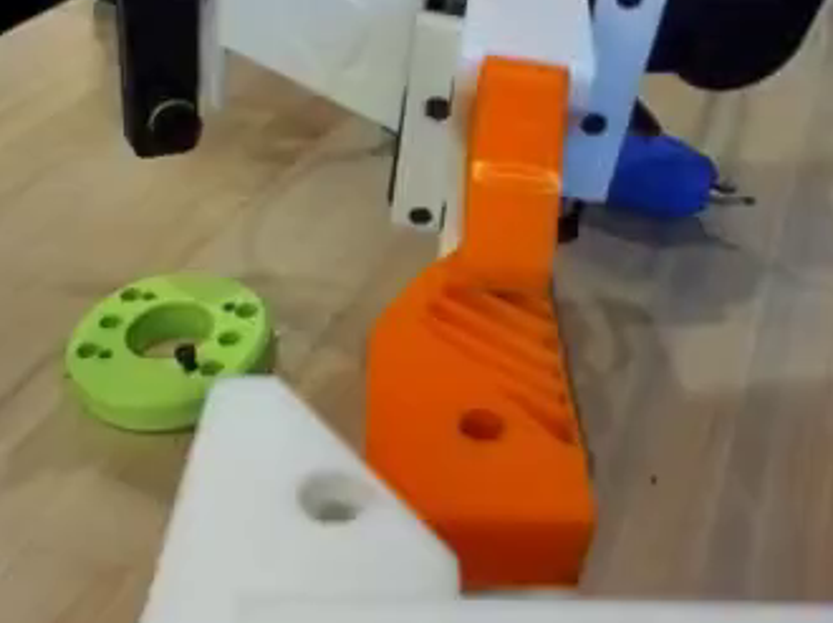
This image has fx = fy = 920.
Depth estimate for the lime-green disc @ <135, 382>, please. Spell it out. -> three hundred seventy-nine millimetres
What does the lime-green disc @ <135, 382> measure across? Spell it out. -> eighty-seven millimetres
